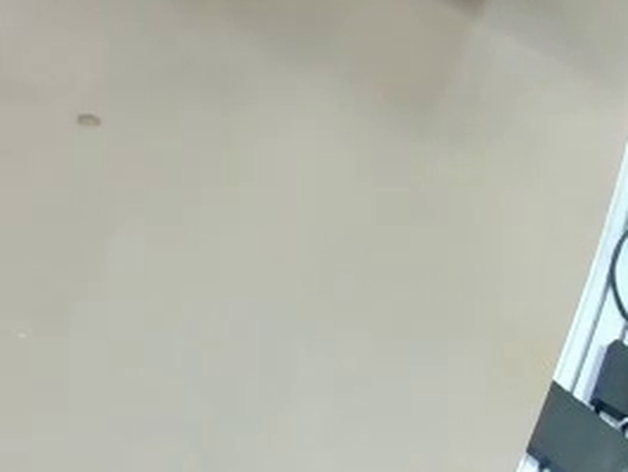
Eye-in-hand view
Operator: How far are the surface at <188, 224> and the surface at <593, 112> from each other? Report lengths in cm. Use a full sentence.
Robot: Between the surface at <188, 224> and the surface at <593, 112>, the distance is 33.6 centimeters.
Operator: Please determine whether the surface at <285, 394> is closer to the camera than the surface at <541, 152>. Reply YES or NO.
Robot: YES
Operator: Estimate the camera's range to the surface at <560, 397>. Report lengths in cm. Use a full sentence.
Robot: The surface at <560, 397> lies at roughly 68.8 centimeters from the camera.
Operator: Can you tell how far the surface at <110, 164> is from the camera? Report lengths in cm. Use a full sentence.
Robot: The distance between the lens and the surface at <110, 164> is 55.8 centimeters.
